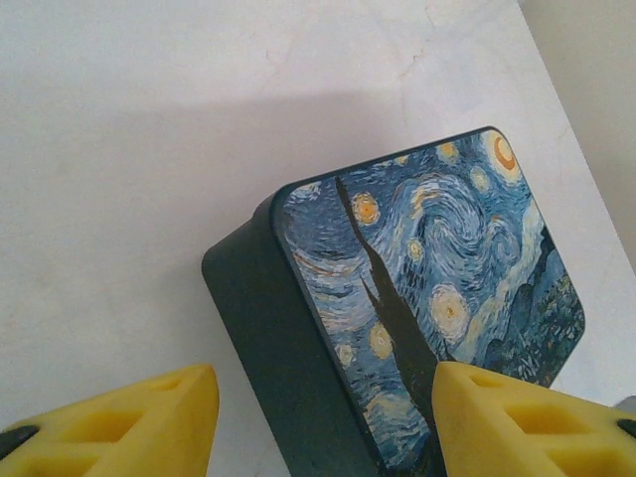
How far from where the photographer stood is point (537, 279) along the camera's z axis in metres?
0.200

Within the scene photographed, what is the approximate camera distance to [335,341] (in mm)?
119

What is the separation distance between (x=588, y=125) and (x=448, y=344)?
54.2 centimetres

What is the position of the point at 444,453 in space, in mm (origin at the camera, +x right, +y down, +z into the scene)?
(29, 49, 88)

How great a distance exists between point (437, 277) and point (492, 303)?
0.036 meters

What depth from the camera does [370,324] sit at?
0.129 meters

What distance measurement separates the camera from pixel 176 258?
17.3 centimetres

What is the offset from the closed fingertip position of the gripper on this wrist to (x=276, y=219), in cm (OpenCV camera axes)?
(-1.4, -4.1, 2.6)

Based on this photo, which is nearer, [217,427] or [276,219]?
[276,219]

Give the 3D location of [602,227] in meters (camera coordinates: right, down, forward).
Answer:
(0.350, -0.013, 0.477)

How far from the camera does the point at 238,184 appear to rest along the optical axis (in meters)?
0.202

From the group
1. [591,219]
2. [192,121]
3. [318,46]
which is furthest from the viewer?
[591,219]

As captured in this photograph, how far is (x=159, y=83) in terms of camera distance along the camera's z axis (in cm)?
19.1

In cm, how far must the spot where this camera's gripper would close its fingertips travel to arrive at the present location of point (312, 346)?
2.8

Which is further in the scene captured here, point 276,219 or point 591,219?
point 591,219

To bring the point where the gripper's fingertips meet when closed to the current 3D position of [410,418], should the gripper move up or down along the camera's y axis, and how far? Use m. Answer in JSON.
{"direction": "down", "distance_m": 0.025}

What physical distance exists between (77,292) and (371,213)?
0.116 m

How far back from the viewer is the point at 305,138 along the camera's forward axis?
9.29 inches

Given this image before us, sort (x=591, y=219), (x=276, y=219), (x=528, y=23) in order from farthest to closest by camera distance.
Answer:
(x=528, y=23) > (x=591, y=219) > (x=276, y=219)

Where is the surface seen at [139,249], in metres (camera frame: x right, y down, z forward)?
(-0.076, 0.005, 0.166)

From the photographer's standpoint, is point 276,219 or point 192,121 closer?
point 276,219

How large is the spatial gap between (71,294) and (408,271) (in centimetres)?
12.8

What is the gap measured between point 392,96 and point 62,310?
0.255 metres

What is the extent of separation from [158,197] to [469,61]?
0.348 m

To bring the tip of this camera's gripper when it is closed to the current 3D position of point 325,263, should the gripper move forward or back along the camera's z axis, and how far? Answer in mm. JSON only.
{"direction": "forward", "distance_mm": 32}

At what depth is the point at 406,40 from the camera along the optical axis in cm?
33.2

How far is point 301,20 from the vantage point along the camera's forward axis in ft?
0.859
